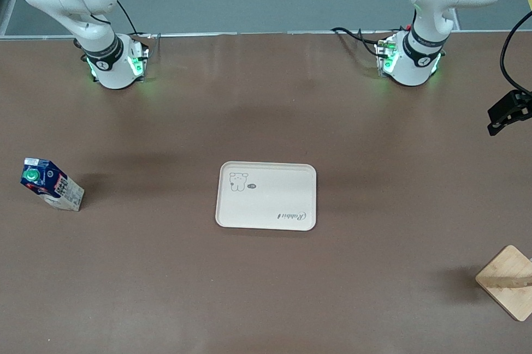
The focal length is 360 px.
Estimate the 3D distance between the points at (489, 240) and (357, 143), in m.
0.49
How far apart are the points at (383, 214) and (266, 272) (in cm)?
40.0
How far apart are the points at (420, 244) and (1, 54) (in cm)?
161.5
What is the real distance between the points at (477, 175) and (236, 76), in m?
0.87
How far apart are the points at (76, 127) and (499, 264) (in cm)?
140.1
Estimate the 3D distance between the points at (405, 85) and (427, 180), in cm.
35.9
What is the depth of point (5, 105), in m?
1.27
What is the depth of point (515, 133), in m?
1.20
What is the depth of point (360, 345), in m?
0.97
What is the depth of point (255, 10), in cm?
245.5
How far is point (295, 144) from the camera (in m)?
1.19
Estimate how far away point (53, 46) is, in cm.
136.4
